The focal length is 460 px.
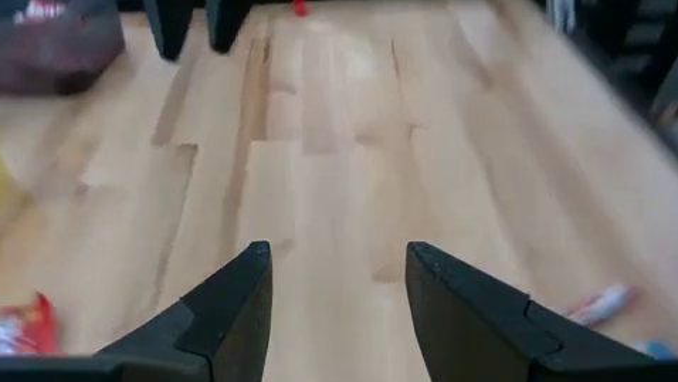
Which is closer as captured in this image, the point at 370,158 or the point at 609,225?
the point at 609,225

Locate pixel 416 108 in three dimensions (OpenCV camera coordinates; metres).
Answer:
(0.067, -0.073, 0.411)

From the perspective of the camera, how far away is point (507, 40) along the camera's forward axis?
498 millimetres

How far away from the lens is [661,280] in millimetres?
285

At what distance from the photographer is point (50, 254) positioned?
29.4 centimetres

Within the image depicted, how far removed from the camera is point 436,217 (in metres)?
0.320

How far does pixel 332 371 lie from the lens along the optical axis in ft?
0.797

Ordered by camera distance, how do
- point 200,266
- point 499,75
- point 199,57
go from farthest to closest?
point 199,57
point 499,75
point 200,266

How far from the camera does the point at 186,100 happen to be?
0.425m

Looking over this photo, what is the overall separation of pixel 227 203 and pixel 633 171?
297 millimetres

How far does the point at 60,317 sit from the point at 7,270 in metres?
0.061

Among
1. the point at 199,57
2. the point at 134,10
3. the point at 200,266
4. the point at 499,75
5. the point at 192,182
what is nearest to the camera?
the point at 200,266

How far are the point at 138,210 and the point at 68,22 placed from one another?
0.212 metres

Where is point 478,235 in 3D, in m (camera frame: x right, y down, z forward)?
(0.090, 0.028, 0.309)

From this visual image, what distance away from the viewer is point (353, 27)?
52.5 cm

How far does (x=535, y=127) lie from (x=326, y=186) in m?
0.184

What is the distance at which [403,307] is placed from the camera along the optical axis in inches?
10.65

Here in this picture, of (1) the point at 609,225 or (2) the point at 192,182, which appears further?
(2) the point at 192,182

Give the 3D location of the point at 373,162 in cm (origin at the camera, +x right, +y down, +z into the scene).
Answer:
(2.6, -2.2, 36.0)

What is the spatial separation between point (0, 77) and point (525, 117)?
0.490 metres

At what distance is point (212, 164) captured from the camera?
0.359 meters

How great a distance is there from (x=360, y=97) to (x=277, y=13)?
21.1 centimetres

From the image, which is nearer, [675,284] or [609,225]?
[675,284]
